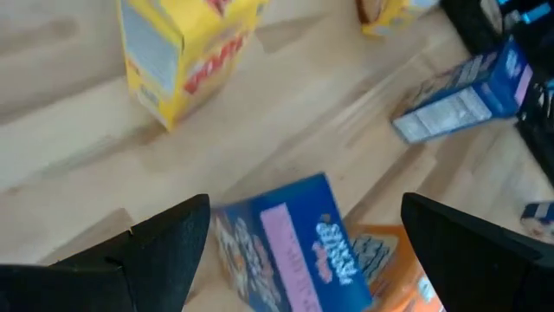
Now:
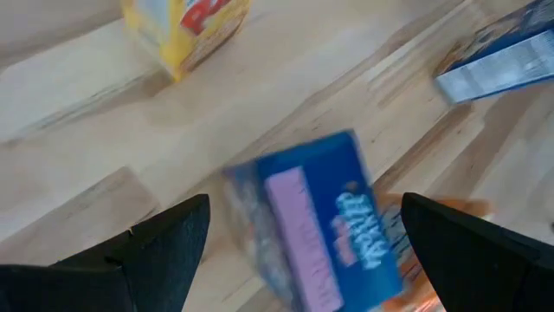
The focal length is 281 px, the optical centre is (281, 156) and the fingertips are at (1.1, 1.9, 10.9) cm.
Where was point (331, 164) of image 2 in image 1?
[308, 200]
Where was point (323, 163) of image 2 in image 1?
[302, 200]
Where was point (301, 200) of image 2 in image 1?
[287, 230]
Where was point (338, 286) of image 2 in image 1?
[318, 300]
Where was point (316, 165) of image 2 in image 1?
[298, 202]
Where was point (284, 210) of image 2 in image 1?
[273, 239]
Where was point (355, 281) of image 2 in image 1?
[332, 295]
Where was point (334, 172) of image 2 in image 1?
[312, 206]
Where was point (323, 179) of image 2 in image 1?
[303, 213]
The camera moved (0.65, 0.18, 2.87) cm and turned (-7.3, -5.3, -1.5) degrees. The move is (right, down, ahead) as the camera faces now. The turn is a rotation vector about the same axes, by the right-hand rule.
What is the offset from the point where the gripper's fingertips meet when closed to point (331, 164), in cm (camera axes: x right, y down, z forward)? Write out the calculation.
Same point in image 1: (308, 200)
Lens distortion: small
With the camera's turn undone = (308, 200) rotated by (7.3, 5.3, 1.5) degrees = (333, 165)
Disparity in x = 333 − 331 = 2 px, too small to triangulate
Depth by eye ≈ 10.5 cm
Right of the camera = (x − centre x) × depth ÷ focal length = (331 − 281) × 10.5 ÷ 281 = 1.9 cm
Down from the camera = (y − centre y) × depth ÷ focal length = (164 − 156) × 10.5 ÷ 281 = 0.3 cm
From the fingertips = (right, down, depth) − fingertips = (1.9, 0.3, 10.5) − (1.1, 1.9, 10.9) = (0.8, -1.6, -0.4) cm
Would closing now pinch that exact spot? maybe
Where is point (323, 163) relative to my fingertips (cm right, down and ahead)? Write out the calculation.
Same point in image 1: (302, 200)
Lens distortion: small
With the camera's turn undone = (302, 200) rotated by (7.3, 5.3, 1.5) degrees = (327, 165)
Disparity in x = 327 − 323 = 4 px, too small to triangulate
Depth by eye ≈ 10.3 cm
Right of the camera = (x − centre x) × depth ÷ focal length = (323 − 281) × 10.3 ÷ 281 = 1.5 cm
Down from the camera = (y − centre y) × depth ÷ focal length = (163 − 156) × 10.3 ÷ 281 = 0.3 cm
From the fingertips = (right, down, depth) − fingertips = (1.5, 0.3, 10.3) − (1.1, 1.9, 10.9) = (0.4, -1.6, -0.6) cm
Would closing now pinch that exact spot? maybe
